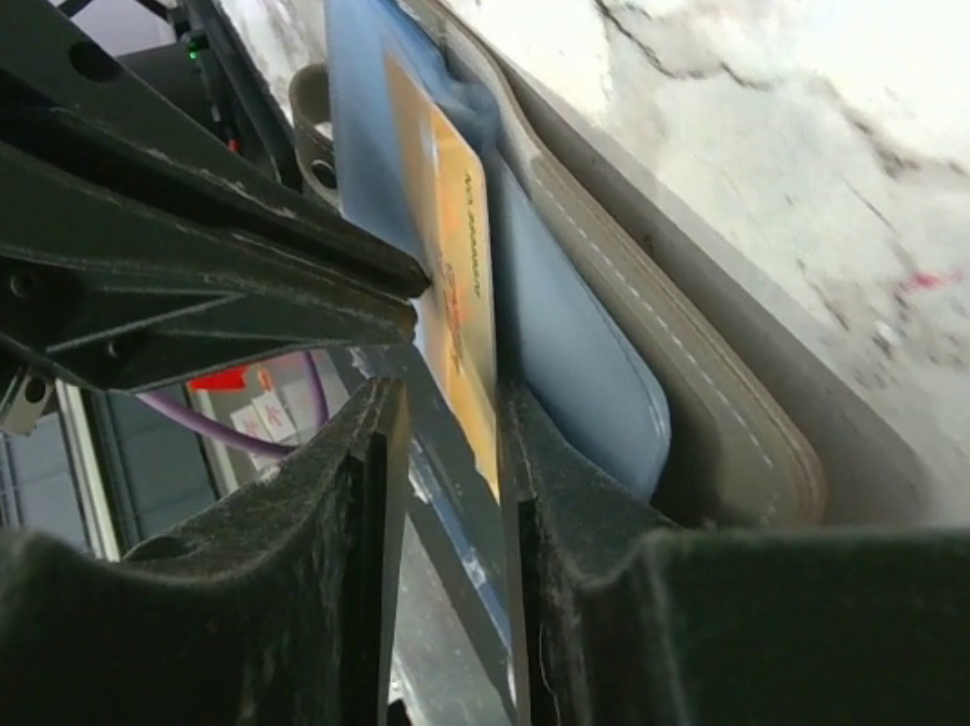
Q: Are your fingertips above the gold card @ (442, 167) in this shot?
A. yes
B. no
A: B
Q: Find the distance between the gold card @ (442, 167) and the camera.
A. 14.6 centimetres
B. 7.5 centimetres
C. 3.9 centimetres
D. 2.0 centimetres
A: A
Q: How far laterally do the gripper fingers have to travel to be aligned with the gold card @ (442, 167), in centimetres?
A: left by 0.1 centimetres
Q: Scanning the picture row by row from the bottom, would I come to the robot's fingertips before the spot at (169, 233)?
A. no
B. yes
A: B
